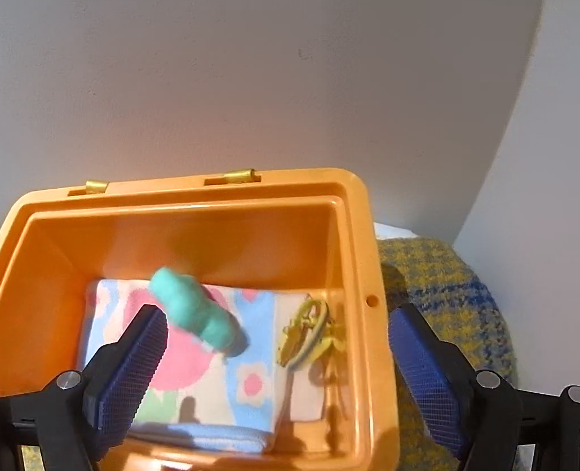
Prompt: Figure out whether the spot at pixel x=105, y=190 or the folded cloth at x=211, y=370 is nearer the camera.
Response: spot at pixel x=105, y=190

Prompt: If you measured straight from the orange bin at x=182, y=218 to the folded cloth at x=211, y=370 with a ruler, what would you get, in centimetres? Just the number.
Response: 13.4

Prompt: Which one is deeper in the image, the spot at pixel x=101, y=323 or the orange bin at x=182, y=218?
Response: spot at pixel x=101, y=323

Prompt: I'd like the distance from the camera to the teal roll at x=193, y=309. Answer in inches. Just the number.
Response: 10.5

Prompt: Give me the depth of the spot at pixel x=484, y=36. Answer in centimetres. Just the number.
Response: 21.8

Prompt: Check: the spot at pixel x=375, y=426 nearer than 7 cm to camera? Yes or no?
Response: No.

